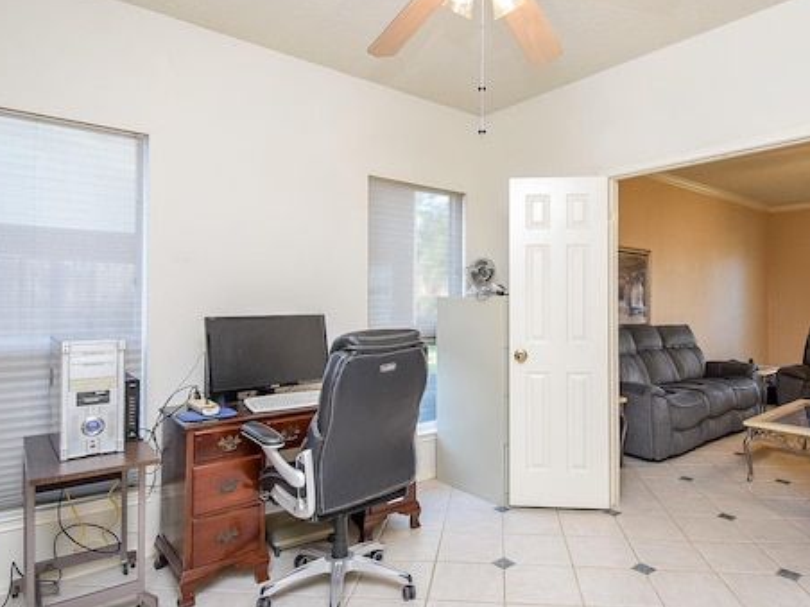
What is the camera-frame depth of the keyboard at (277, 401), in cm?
253.5
